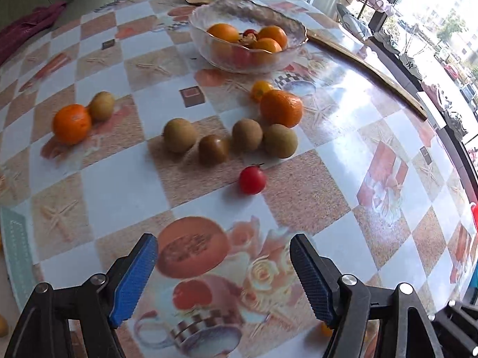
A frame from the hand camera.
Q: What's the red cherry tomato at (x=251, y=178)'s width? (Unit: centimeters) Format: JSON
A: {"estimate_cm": 2.0}
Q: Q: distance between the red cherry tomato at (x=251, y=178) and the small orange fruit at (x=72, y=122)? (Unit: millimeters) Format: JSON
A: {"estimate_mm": 154}
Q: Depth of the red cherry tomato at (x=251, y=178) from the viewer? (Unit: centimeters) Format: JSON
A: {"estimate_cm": 14.7}
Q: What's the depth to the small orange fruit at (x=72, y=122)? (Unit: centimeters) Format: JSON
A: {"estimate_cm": 14.3}
